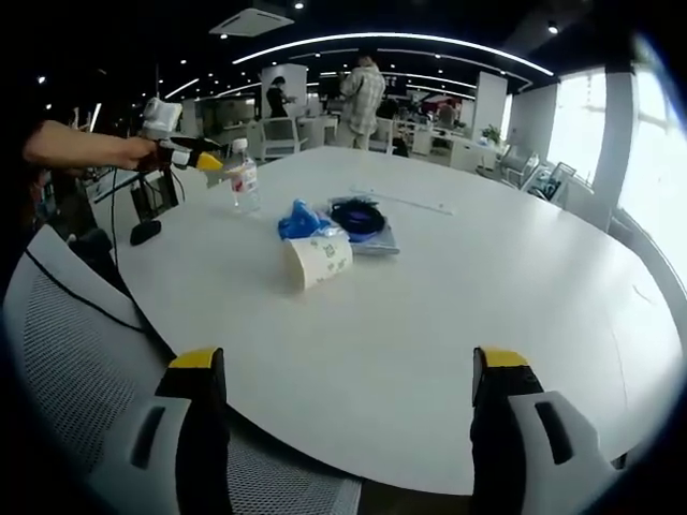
Tell me how wide the paper cup at (x=316, y=260) is.
1. 0.059 meters
2. 0.116 meters
3. 0.441 meters
4. 0.226 meters

1.

How big is the paper cup at (x=316, y=260) along its longest side?
1. 0.142 meters
2. 0.058 meters
3. 0.091 meters

3.

The paper cup at (x=316, y=260) and the bottle at (x=242, y=171): which one is nearer to the camera?
1. the bottle
2. the paper cup

2.

